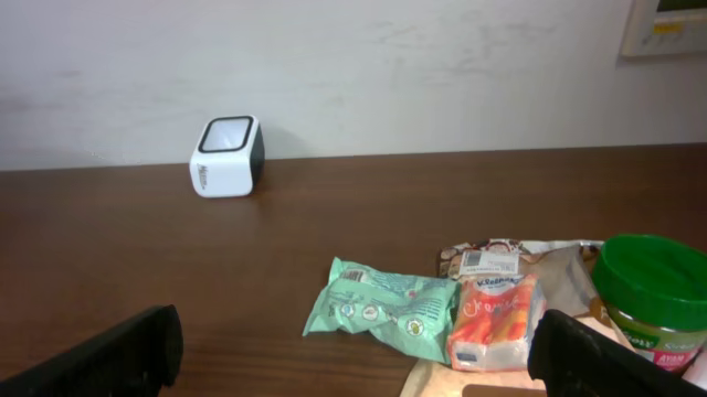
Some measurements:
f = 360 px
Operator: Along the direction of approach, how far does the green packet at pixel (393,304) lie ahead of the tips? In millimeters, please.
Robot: ~143 millimeters
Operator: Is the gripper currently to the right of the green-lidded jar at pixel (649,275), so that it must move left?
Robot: no
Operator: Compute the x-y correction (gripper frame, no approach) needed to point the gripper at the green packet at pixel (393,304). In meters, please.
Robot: 0.032 meters right / 0.117 meters down
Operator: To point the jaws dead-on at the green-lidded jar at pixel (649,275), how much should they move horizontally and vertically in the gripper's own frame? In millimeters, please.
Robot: 182 millimeters right / 62 millimeters down
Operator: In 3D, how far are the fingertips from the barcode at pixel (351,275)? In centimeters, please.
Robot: ~21.4 centimeters
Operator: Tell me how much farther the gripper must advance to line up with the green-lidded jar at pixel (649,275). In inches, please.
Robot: ~4.2 inches
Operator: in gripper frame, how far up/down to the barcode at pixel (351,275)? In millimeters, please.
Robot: 117 millimeters down
